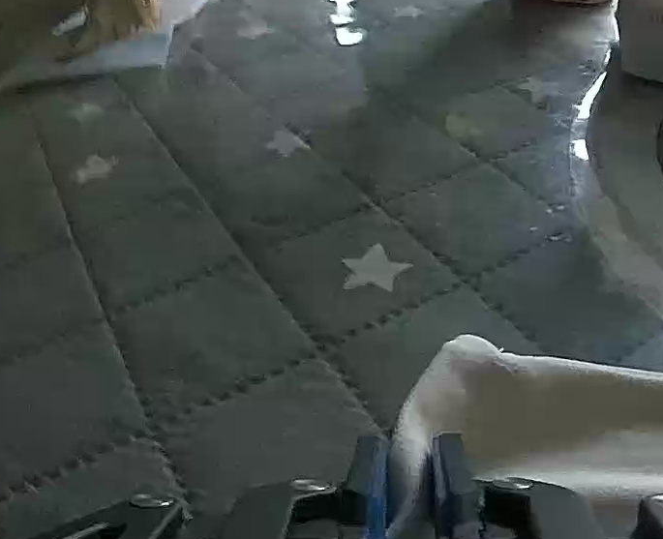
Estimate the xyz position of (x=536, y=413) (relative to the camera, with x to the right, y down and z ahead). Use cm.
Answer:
(4.8, 3.4, 16.3)

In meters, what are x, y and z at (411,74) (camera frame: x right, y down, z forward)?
(0.040, -0.101, 0.364)

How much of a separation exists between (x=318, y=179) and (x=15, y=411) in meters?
0.149

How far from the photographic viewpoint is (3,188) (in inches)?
12.28

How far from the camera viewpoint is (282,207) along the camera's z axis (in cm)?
27.7

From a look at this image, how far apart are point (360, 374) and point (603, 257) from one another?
0.320ft

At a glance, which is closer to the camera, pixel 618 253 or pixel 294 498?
pixel 294 498

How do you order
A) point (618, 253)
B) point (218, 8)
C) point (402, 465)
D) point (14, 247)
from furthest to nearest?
point (218, 8)
point (14, 247)
point (618, 253)
point (402, 465)

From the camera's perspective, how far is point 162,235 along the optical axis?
26.9 cm

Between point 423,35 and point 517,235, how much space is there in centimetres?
20.3

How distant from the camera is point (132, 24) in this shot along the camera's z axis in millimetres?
435

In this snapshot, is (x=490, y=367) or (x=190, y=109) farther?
(x=190, y=109)

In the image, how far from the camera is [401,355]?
0.211 meters

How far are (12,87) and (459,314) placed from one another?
0.326m

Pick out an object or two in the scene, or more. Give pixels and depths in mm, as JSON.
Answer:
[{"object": "quilted grey table", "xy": [172, 220], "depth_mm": 276}]

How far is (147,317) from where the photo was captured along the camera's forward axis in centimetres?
23.3

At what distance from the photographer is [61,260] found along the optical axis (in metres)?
0.263

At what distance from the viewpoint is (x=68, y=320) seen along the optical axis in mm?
236
